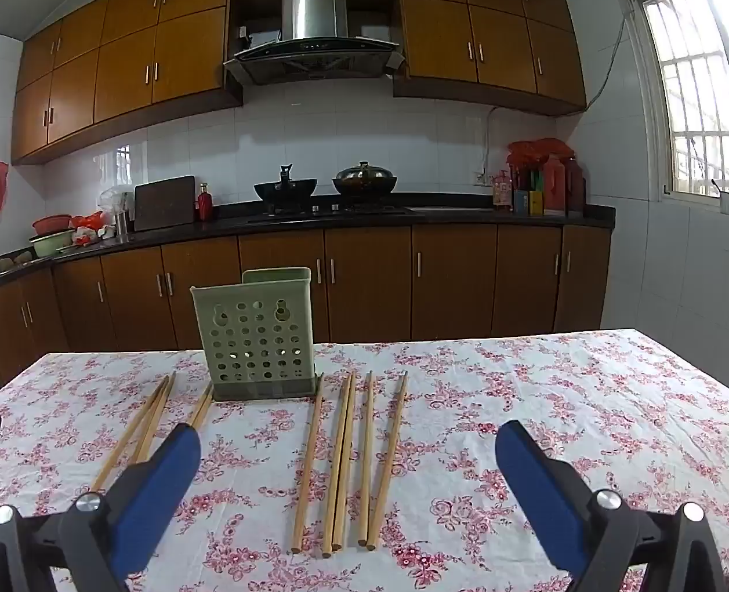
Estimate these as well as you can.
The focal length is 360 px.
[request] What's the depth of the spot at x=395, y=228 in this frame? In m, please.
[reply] around 1.52 meters
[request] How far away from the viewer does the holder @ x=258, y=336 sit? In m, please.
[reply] around 0.38 meters
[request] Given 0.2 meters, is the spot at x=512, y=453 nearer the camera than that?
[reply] yes
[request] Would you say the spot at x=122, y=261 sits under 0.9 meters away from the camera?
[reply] no
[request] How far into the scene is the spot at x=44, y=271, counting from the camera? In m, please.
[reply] around 1.32 meters
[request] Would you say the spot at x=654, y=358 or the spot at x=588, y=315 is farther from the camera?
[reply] the spot at x=588, y=315
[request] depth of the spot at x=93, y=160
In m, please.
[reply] around 1.77 meters
